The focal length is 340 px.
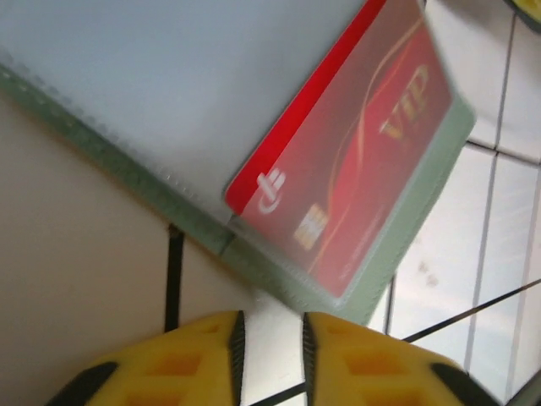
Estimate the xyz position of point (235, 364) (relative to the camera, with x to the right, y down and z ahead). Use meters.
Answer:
(-0.009, 0.042, 0.088)

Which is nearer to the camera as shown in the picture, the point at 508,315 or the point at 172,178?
the point at 172,178

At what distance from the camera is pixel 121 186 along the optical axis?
72 millimetres

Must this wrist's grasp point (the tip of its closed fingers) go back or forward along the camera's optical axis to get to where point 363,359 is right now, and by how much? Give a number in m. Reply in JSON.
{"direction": "back", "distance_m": 0.024}

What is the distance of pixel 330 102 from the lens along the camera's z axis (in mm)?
94

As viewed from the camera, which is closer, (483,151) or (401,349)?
(401,349)

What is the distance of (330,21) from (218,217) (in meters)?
0.071

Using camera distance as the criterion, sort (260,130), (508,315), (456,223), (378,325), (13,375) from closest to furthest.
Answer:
(13,375) → (260,130) → (378,325) → (456,223) → (508,315)

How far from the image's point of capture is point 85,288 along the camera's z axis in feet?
0.231

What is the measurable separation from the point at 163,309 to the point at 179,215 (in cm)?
2.4

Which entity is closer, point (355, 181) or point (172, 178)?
point (172, 178)

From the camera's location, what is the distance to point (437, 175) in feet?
0.429

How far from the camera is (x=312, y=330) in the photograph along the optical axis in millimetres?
82

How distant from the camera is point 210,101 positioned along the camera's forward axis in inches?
3.27

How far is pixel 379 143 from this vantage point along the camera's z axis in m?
0.106

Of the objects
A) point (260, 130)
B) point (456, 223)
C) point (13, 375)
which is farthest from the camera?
point (456, 223)

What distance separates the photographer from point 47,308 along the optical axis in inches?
2.61

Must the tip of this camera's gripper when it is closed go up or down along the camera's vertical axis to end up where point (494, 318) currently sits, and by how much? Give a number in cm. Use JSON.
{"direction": "down", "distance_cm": 4.6}

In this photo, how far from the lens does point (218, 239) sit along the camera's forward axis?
8.7 centimetres

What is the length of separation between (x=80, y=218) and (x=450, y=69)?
16.4 cm

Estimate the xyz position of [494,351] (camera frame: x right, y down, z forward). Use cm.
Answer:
(16.5, 10.7, 24.3)

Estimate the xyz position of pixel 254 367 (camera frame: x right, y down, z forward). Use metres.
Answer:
(-0.004, 0.050, 0.101)

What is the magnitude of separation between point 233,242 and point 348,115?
50 mm

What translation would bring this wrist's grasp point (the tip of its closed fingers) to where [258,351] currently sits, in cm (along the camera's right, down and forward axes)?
(-0.5, 1.0, 0.8)

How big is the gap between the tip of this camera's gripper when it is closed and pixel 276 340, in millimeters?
15

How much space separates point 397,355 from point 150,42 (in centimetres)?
8.4
